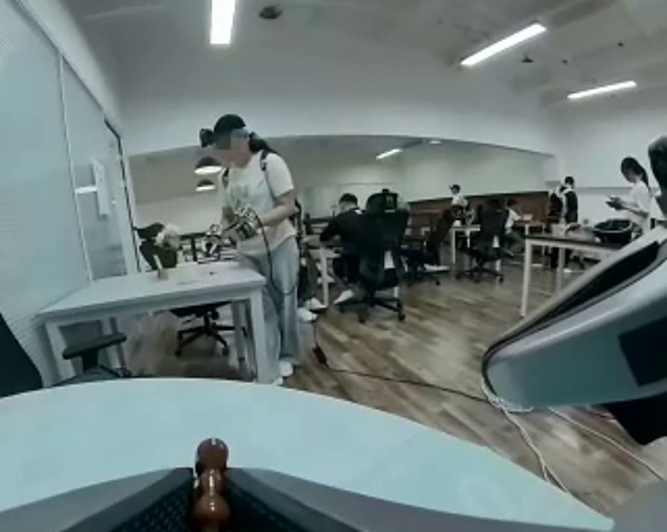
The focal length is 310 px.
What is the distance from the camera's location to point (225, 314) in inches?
117.88

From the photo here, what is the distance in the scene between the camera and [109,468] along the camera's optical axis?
0.716ft

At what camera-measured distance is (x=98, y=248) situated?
1.869m

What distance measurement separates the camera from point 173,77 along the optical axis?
11.464 feet

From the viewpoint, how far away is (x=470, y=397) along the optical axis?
5.763 ft

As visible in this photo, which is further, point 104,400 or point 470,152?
point 470,152

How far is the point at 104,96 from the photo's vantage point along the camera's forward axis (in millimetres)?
2504

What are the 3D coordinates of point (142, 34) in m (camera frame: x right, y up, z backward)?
(-1.966, 2.901, -2.927)

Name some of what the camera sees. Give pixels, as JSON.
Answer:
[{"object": "spoon", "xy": [212, 514]}]

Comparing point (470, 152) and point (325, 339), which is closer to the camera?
point (325, 339)

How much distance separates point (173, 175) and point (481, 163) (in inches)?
223.89

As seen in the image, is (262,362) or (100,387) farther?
(262,362)

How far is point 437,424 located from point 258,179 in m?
1.562

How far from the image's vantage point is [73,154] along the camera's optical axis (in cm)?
158.6

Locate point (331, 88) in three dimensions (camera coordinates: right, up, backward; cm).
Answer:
(9.5, 251.4, -442.9)

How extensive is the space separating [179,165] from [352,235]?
2.946 meters

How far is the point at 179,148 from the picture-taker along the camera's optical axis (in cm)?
371.1

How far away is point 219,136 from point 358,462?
1.675 metres
